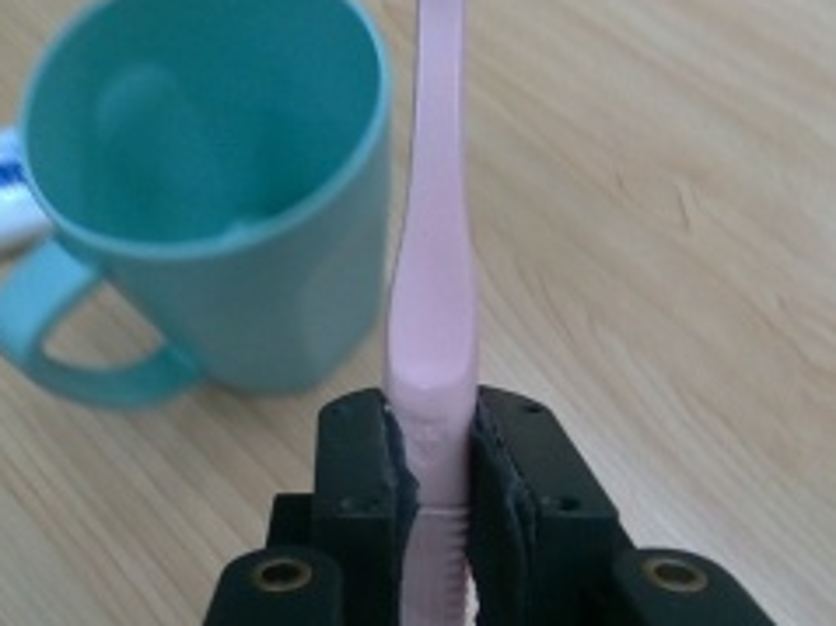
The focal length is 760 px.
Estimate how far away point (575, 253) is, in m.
0.26
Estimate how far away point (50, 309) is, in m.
0.17
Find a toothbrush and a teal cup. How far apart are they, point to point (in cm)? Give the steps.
Toothbrush: at (431, 295), depth ~ 10.0 cm
Teal cup: at (208, 117), depth ~ 22.0 cm
Gap in the image plane ~ 8.9 cm
Depth gap = 22.0 - 10.0 = 12.0 cm
Straight-line distance = sqrt(gap in the image plane**2 + depth gap**2) = sqrt(8.9**2 + 12.0**2) = 14.9 cm
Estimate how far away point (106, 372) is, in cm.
22.1
